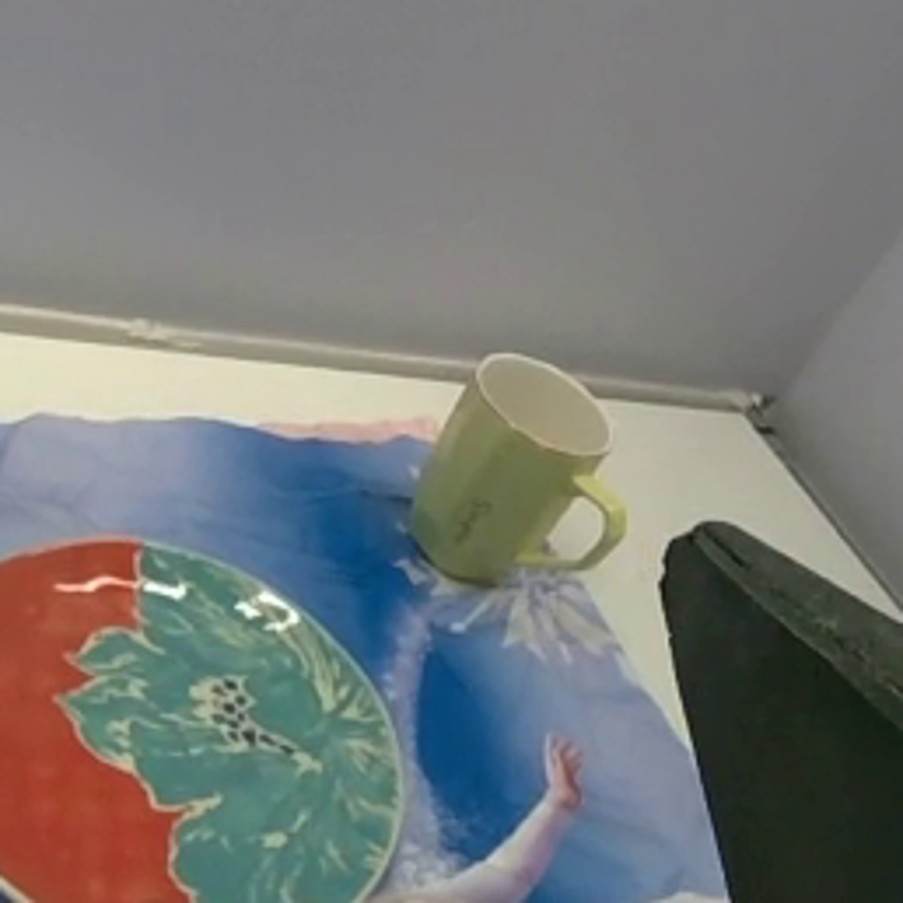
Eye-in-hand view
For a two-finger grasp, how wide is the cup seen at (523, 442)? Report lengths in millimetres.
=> 104 mm
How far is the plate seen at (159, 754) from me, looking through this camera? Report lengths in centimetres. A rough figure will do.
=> Roughly 58 cm from the viewpoint.
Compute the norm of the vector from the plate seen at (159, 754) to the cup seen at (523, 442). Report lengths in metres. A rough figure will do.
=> Roughly 0.25 m.
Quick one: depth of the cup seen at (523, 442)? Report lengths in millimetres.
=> Looks like 701 mm.
